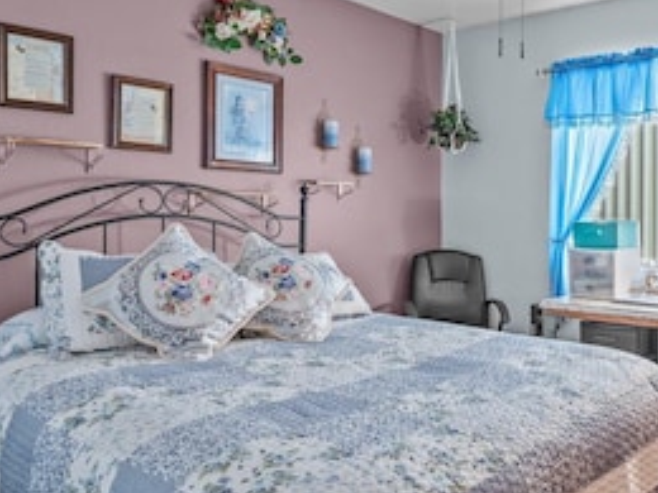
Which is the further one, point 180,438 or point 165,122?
point 165,122

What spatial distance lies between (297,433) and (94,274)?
147cm

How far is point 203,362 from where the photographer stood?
2.52 m

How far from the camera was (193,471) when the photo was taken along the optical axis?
5.17ft

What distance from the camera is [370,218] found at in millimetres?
4598

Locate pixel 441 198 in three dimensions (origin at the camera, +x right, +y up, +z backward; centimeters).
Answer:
(88, 37, -509)

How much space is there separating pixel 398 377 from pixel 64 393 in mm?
983

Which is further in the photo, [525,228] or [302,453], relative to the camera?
[525,228]

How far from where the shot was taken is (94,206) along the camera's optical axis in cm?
345

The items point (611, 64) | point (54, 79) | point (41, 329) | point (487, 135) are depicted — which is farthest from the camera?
point (487, 135)

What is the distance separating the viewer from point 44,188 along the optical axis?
3304 millimetres

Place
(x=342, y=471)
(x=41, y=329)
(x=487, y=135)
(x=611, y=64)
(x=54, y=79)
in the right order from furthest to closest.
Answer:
(x=487, y=135), (x=611, y=64), (x=54, y=79), (x=41, y=329), (x=342, y=471)

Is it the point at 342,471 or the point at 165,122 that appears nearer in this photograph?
the point at 342,471

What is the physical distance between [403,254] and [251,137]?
1439mm

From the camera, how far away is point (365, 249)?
15.0 ft

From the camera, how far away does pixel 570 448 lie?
67.0 inches

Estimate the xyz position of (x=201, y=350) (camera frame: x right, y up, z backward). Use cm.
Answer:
(-44, -38, -265)

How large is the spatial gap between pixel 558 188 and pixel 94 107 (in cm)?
271

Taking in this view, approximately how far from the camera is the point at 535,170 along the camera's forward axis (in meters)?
4.47

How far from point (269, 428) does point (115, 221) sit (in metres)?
2.03

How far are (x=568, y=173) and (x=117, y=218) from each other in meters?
2.64

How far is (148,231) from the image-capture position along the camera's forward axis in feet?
11.9

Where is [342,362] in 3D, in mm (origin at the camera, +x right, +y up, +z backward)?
(69, -410, -2451)
